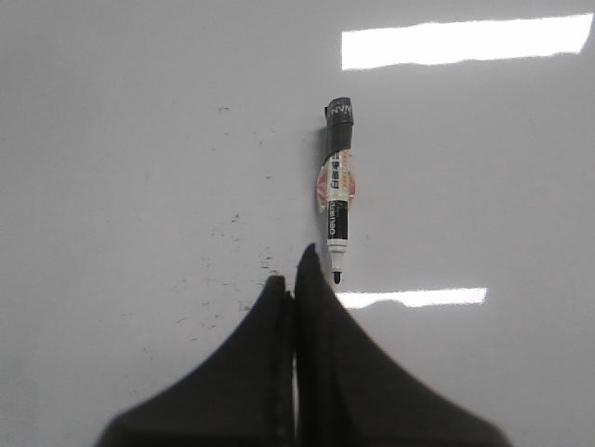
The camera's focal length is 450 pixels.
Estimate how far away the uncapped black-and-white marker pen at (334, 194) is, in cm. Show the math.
Real size: about 11.8 cm
Endpoints: (330, 257), (342, 98)
Size in pixels = sqrt((342 - 330)^2 + (257 - 98)^2) = 159 px
Distance = focal length * real size / size in pixels = 450 * 11.8 / 159 = 33.4 cm
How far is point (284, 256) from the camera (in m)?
0.341
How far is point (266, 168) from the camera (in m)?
0.358
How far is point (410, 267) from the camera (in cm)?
33.8
